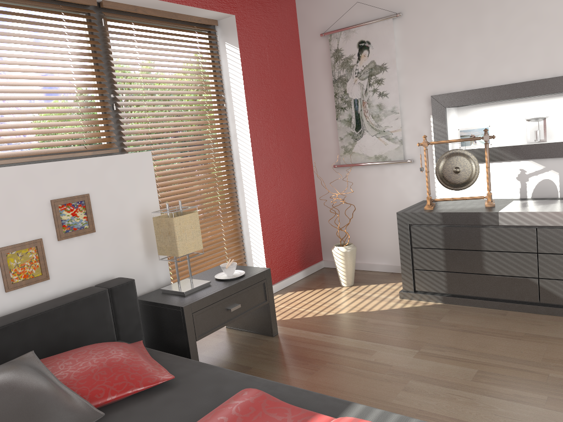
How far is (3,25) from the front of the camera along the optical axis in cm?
244

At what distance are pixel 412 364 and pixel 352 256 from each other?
4.42 ft

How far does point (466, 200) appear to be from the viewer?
344 centimetres

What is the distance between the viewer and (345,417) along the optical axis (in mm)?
1428

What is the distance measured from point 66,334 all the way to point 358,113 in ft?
8.88

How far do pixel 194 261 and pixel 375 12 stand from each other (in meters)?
2.30

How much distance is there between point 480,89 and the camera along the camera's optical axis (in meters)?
3.35

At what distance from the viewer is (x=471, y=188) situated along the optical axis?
352 centimetres

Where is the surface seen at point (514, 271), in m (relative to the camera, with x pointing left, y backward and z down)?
(-1.39, -2.91, 0.36)

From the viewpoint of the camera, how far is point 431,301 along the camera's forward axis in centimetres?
324

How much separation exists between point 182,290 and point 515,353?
5.67 ft

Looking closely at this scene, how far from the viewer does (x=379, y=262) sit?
4084 millimetres

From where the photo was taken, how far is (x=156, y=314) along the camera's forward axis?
2546mm

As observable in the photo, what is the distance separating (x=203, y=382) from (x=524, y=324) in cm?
189

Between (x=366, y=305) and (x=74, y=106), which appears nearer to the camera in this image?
(x=74, y=106)

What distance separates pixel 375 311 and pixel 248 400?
5.79 feet

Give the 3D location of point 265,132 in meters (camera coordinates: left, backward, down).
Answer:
(0.12, -3.78, -0.61)

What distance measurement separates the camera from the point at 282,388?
173 centimetres

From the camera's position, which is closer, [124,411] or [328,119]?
[124,411]

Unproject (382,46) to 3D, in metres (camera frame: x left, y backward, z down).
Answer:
(-0.77, -3.71, -1.25)

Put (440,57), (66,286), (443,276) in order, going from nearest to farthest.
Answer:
(66,286)
(443,276)
(440,57)

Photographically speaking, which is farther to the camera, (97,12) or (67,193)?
(97,12)

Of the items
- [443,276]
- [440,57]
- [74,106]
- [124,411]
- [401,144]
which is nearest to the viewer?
[124,411]
